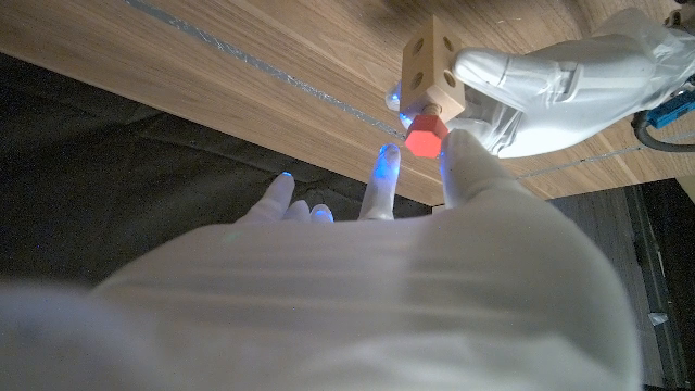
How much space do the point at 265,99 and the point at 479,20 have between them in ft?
1.142

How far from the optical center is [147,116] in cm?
49.2

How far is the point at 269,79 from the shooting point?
1.302 ft

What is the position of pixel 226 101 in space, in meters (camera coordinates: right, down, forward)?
(-0.239, -0.179, 0.458)

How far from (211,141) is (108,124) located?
171 mm

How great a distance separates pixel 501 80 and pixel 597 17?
9.10 inches

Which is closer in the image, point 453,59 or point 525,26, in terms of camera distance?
point 453,59

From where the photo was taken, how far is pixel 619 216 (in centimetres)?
140.1

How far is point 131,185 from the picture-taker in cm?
46.7

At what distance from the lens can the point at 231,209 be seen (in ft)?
1.810

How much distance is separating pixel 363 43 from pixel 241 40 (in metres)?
0.169

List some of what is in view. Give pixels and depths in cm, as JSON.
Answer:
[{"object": "red-headed screw", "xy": [427, 137], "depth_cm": 16.8}, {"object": "small pale wooden block", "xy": [430, 71], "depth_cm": 16.9}]

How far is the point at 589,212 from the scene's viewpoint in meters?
1.497

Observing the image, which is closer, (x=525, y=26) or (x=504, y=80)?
(x=504, y=80)

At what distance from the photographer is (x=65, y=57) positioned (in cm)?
38.8

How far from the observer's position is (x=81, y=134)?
44.1 cm

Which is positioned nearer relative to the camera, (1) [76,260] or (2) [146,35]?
(2) [146,35]

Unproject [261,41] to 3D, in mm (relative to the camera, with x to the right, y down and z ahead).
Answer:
(-126, -207, 334)
